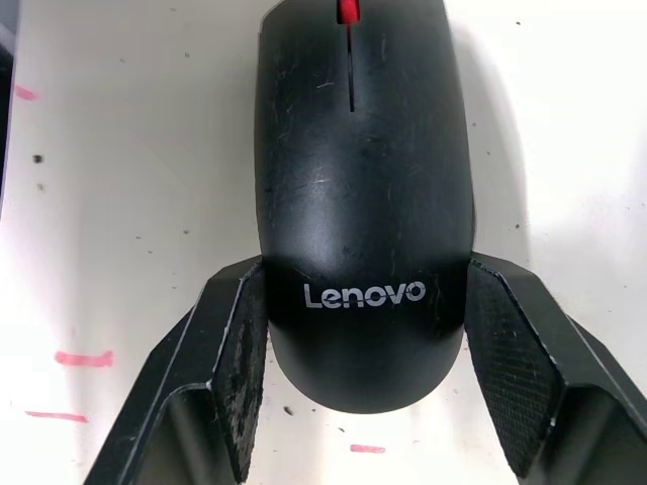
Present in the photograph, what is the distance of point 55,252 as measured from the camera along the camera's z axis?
0.138 meters

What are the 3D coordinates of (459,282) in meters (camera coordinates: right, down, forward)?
(0.032, 0.010, 0.090)

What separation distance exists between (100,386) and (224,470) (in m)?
0.094

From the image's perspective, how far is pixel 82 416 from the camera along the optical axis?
0.444ft

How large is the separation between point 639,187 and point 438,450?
0.105m

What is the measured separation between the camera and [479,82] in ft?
0.428

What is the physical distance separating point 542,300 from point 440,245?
2.5cm

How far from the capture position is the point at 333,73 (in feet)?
0.298

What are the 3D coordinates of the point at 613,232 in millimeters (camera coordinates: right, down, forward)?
(93, -1, 124)

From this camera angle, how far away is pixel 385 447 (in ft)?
0.413

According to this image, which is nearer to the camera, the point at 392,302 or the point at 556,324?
the point at 556,324

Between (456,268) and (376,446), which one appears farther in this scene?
(376,446)

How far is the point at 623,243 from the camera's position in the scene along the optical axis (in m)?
0.123

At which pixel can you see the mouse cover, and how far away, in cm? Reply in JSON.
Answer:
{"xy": [359, 202], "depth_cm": 8.5}

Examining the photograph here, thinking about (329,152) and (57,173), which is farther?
(57,173)

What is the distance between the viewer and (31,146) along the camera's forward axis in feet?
0.454

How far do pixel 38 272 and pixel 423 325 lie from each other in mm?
133

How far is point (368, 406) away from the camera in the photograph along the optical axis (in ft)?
0.301
